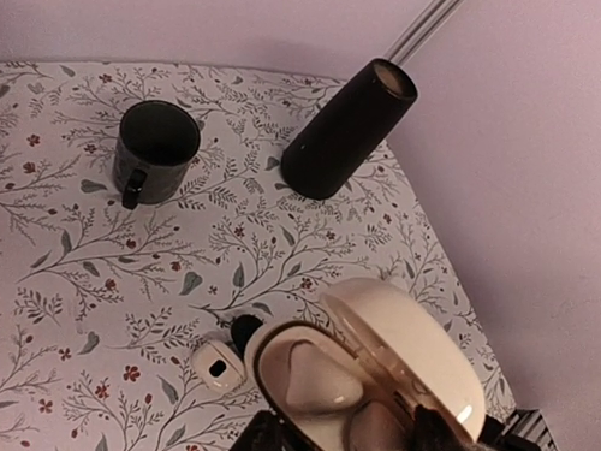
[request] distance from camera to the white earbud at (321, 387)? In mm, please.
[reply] The z-distance from the camera to the white earbud at (321, 387) is 86 millimetres.
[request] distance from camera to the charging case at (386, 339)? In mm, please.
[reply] The z-distance from the camera to the charging case at (386, 339) is 82 millimetres.
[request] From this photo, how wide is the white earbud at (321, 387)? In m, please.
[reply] Width-wise, the white earbud at (321, 387) comes in at 0.016 metres.
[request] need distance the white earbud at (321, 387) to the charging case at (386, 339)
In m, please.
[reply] Going straight from the white earbud at (321, 387) to the charging case at (386, 339) covers 0.019 metres.
